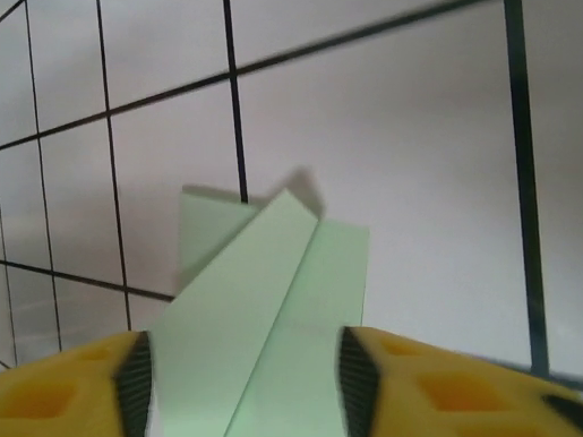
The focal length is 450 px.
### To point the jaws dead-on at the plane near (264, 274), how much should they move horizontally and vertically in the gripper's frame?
You'd move 9 millimeters right and 39 millimeters down.

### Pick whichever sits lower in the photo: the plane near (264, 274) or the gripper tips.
In the photo, the gripper tips appear lower than the plane near (264, 274).

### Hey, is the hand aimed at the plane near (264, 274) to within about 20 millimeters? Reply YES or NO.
NO

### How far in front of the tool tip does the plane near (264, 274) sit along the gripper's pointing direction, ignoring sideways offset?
Estimated 77 millimeters.

